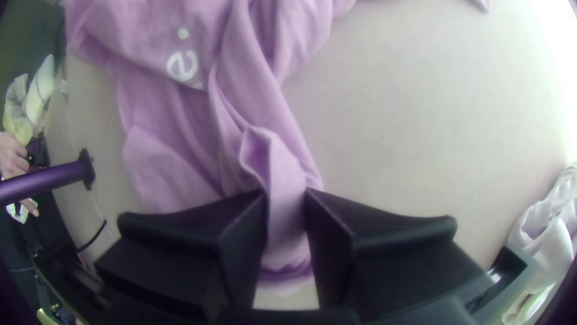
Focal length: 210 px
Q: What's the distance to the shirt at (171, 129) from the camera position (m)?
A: About 0.13m
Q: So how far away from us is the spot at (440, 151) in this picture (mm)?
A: About 112mm
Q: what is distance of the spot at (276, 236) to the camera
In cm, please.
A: About 9cm
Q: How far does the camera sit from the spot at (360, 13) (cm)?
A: About 11cm
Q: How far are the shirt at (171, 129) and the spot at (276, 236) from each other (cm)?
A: About 10cm
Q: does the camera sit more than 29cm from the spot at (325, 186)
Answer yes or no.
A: No
